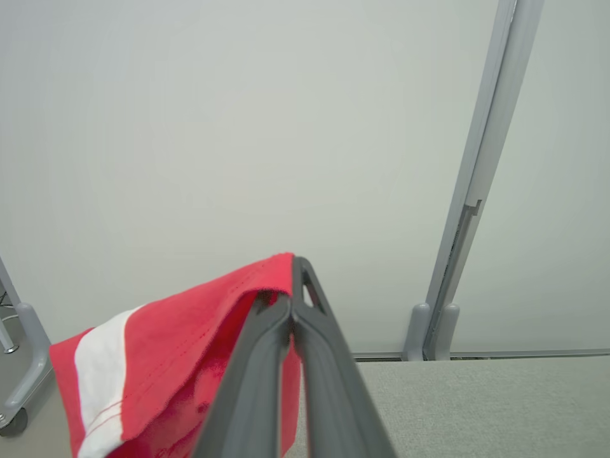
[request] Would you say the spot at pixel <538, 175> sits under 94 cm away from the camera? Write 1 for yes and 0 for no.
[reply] 1
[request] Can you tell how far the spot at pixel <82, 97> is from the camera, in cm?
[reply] 50
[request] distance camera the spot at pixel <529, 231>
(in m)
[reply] 0.66
